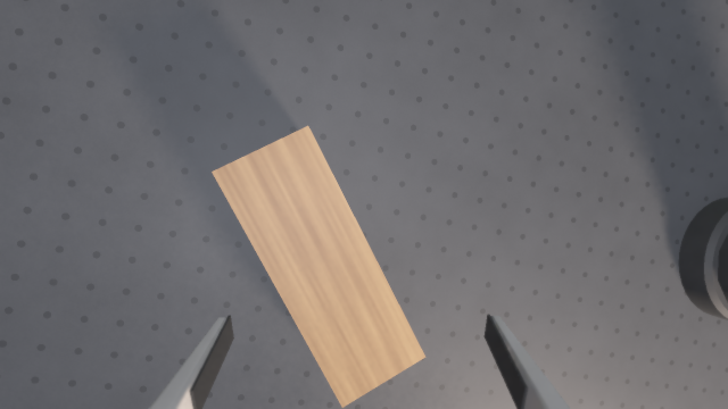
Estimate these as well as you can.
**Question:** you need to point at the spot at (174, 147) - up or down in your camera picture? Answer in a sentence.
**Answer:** To aim directly at the spot at (174, 147), the end effector must shift, in its own camera frame, up.

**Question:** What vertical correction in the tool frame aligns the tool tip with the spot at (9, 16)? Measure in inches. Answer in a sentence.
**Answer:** The up/down offset of the spot at (9, 16) from the tool axis, in the gripper frame, is 3.4 inches up.

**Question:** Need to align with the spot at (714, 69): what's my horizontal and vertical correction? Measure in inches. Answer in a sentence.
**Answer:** Pointing the fingers straight at the spot at (714, 69) calls for a shift of 10.0 inches to the right and 2.3 inches up.

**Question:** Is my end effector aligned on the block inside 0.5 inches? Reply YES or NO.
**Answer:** NO

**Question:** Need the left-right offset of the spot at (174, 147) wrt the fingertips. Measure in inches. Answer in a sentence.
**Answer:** With respect to the gripper tips, the lateral displacement of the spot at (174, 147) is 3.9 inches to the left.

